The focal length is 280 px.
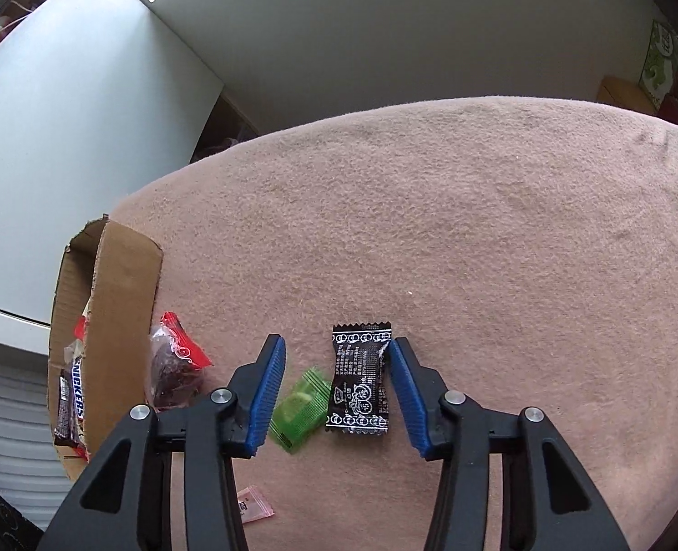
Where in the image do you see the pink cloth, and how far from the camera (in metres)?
(468,221), 0.125 metres

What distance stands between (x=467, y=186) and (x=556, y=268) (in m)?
0.062

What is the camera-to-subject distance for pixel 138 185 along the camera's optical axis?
14.68 inches

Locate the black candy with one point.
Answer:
(361, 380)

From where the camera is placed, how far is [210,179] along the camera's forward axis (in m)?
0.207

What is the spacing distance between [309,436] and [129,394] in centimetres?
15.3

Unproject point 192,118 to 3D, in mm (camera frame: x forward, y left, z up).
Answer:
(472, 312, 336)

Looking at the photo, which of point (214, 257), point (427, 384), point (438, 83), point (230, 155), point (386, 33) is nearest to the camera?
point (427, 384)

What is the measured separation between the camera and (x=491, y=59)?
0.407 m

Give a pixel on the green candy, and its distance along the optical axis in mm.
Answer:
(302, 410), 127 mm

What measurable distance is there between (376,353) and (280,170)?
0.439 ft

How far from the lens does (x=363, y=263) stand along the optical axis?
0.140 meters

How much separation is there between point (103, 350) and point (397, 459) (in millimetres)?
200

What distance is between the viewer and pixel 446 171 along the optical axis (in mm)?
136

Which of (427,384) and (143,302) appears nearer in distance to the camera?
(427,384)

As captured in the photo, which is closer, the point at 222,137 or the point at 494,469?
the point at 494,469

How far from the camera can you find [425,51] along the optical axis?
431 mm

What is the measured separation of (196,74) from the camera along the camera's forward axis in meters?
0.454

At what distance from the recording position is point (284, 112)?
64.8 centimetres

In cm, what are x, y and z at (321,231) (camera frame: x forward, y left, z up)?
(15.4, 0.9, 2.4)
